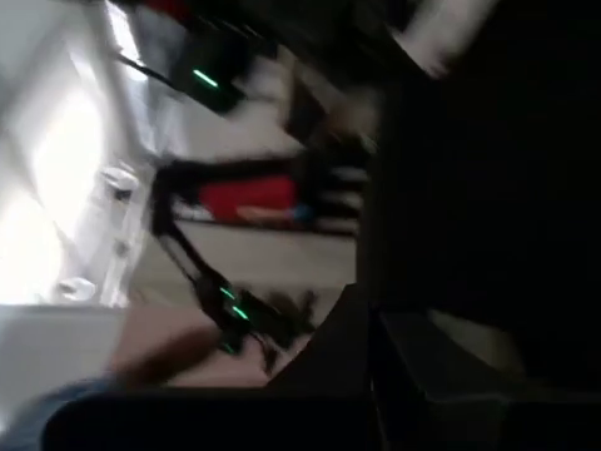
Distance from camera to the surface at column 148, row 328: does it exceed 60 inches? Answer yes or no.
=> Yes
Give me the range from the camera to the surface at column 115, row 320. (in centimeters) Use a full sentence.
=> The distance between the lens and the surface at column 115, row 320 is 218.1 centimeters.
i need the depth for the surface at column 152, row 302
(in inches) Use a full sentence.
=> The z-distance from the camera to the surface at column 152, row 302 is 80.9 inches.
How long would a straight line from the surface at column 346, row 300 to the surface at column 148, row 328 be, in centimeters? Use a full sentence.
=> As the crow flies, the surface at column 346, row 300 to the surface at column 148, row 328 is 208.6 centimeters.
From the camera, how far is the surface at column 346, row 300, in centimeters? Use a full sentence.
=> The camera sees the surface at column 346, row 300 at a depth of 9.1 centimeters.
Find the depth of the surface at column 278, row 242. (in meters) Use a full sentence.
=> The distance between the lens and the surface at column 278, row 242 is 2.606 meters.
